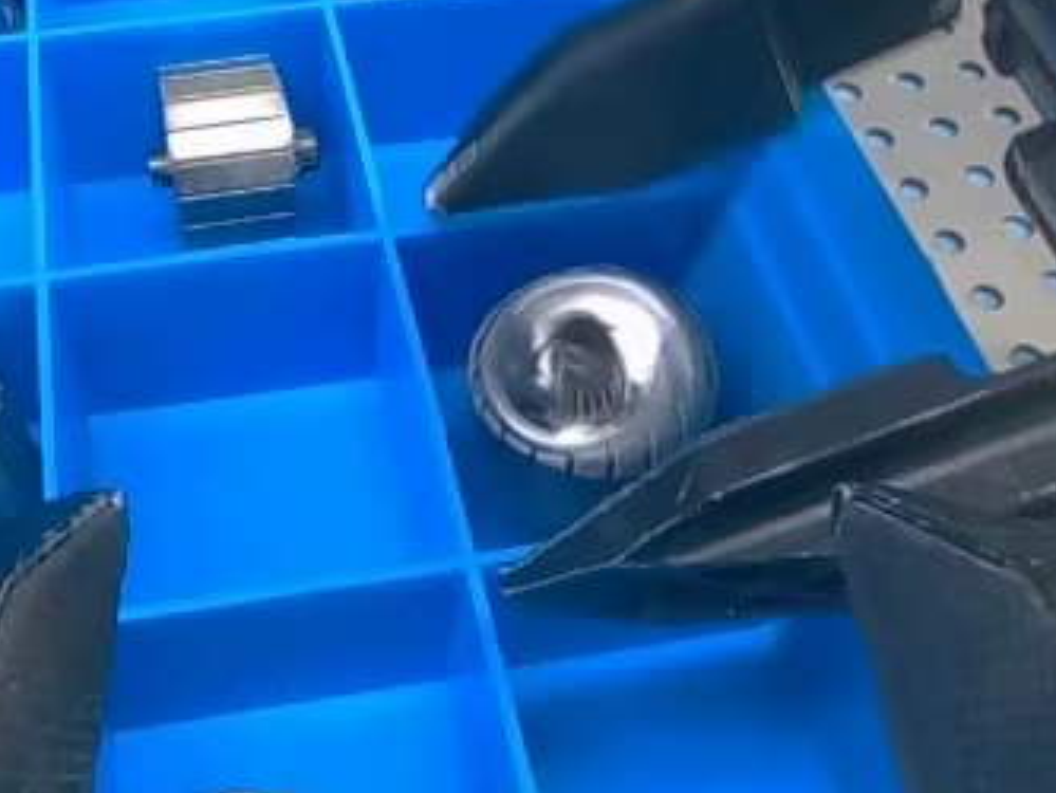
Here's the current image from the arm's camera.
**Could a parallel gripper set to 1 centimeter close around the freshly seated roller at pixel (x=588, y=369)?
Options: Yes | No**
No

**What's the distance from my viewpoint to the freshly seated roller at pixel (x=588, y=369)?
Options: 38 centimeters | 19 centimeters**
19 centimeters

